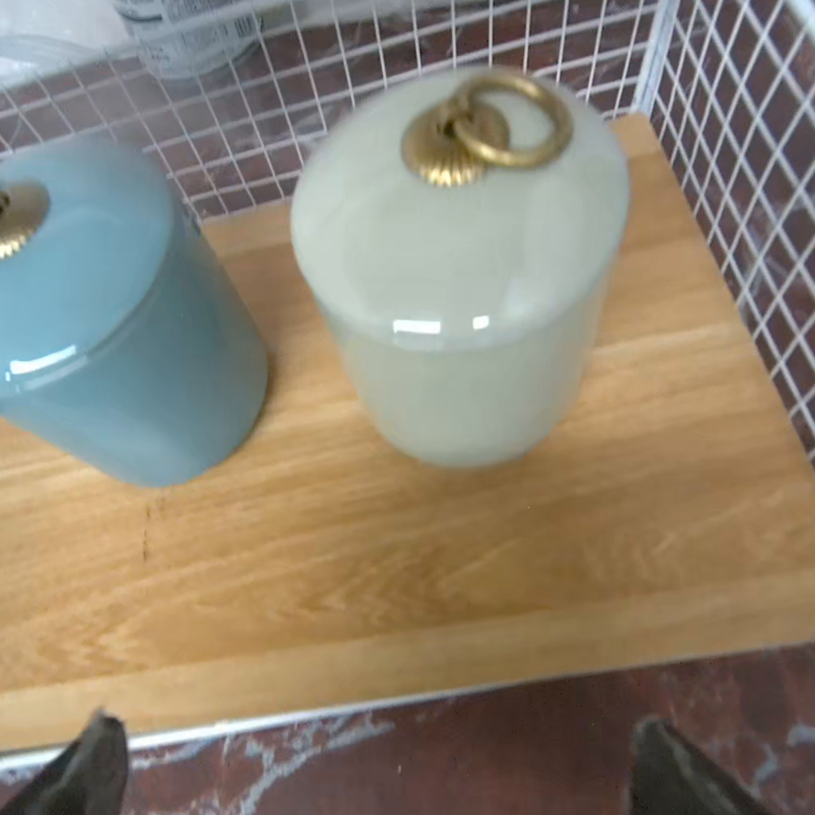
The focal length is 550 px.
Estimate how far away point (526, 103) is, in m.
0.112
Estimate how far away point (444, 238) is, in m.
0.108
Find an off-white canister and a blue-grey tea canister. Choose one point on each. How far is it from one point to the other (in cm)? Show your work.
Off-white canister: at (461, 197), depth: about 10.8 cm
Blue-grey tea canister: at (78, 312), depth: about 12.6 cm
Offset across the image: about 8.7 cm
Depth offset = 12.6 - 10.8 = 1.8 cm
Distance = sqrt(offset across the image^2 + depth offset^2) = sqrt(8.7^2 + 1.8^2) = 8.9 cm
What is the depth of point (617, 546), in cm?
16.1
